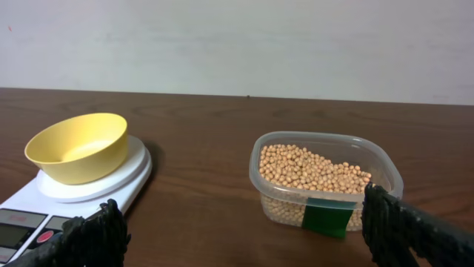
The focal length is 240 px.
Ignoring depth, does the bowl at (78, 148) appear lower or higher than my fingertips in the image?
The bowl at (78, 148) is higher in the image.
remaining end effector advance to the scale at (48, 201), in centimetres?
16.1 centimetres.
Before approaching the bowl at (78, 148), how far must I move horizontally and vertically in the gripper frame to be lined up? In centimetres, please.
It's 23.3 centimetres to the left and 9.7 centimetres down.
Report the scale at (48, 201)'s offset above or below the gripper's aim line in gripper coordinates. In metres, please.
Move the gripper 0.131 metres down.
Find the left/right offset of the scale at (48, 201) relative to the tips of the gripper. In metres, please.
Should be 0.234 metres to the left.
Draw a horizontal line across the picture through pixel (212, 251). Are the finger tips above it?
Yes.
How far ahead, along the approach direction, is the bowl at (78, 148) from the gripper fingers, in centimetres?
23.6 centimetres from the fingertips.
